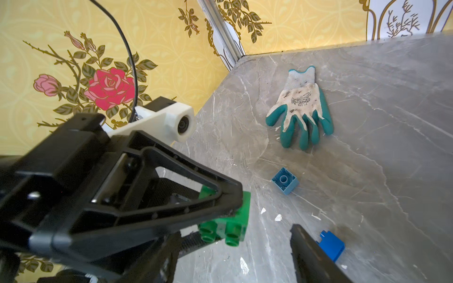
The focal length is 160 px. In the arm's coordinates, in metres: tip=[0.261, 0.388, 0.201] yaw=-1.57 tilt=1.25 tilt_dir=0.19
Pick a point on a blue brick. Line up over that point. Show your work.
Blue brick: pixel (285, 180)
Where the gripper would land: (302, 270)
Offset right in the image ≈ 0.009 m (measured in the arm's xy plane; from this camera angle, the point appears left of the landing spot)
Offset up in the image ≈ 0.117 m
Image right, in the arm's axes = (cos(yaw), sin(yaw)) = (cos(-1.57), sin(-1.57)) = (0.001, -1.000)
Image up, in the arm's axes = (-sin(yaw), cos(yaw)) = (1.000, 0.001)
Move = offset right × image right + offset up × image up = 0.009 × (0.001, -1.000) + 0.117 × (1.000, 0.001) = (0.117, -0.009) m
Target = tip + move = (0.261, 0.388) + (0.117, -0.009) = (0.378, 0.379) m
Distance to move = √(0.117² + (-0.009)²) = 0.117 m
Lined up already (within 0.02 m)? 0.117 ≥ 0.02, so no
